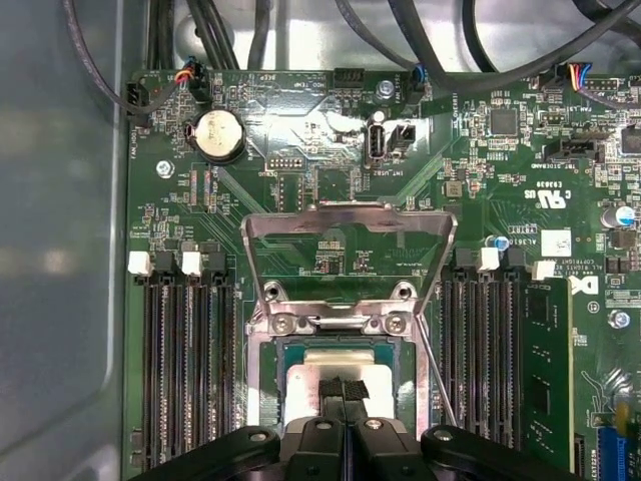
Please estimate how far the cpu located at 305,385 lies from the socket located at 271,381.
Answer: 16 millimetres
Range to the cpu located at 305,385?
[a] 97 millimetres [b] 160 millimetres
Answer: b
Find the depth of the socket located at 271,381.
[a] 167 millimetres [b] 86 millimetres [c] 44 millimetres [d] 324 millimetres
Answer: a
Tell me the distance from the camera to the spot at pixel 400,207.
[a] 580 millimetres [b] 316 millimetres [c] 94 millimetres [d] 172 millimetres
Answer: d
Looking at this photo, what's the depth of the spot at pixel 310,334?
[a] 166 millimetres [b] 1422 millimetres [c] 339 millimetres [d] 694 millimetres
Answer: a
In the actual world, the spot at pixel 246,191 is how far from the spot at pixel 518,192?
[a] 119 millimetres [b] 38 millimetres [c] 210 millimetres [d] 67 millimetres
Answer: a
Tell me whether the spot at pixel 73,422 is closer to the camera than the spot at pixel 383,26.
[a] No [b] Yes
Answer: b
